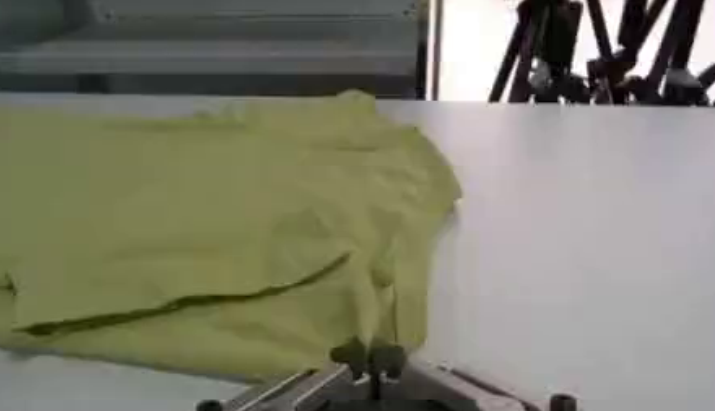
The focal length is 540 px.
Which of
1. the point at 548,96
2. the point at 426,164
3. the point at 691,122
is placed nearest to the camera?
the point at 426,164

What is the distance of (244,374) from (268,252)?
0.307 ft

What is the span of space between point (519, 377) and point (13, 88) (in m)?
1.36

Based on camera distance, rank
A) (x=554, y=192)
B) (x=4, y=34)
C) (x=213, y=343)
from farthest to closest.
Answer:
(x=4, y=34), (x=554, y=192), (x=213, y=343)

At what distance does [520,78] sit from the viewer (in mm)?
1069

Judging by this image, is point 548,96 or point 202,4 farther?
point 202,4

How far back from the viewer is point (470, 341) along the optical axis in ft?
0.78

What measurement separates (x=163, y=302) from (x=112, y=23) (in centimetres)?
138.7

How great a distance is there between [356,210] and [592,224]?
0.474 ft

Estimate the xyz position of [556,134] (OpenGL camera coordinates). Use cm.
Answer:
(17.0, 6.0, -46.3)

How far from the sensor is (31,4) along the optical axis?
128.3 cm

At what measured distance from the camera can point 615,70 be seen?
108.1 centimetres

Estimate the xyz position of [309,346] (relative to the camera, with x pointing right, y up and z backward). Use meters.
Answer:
(-0.021, -0.063, -0.235)

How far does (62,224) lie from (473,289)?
26.3cm

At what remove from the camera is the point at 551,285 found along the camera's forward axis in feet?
0.89

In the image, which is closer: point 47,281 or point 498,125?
point 47,281

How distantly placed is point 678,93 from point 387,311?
1093 mm

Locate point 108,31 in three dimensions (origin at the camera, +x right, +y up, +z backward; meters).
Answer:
(-0.614, 0.426, -1.345)

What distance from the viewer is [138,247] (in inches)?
12.49

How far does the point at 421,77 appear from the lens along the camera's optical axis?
3.022 ft

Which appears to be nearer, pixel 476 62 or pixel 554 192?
pixel 554 192

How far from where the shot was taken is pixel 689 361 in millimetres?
222

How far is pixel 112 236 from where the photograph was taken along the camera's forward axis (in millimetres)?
331
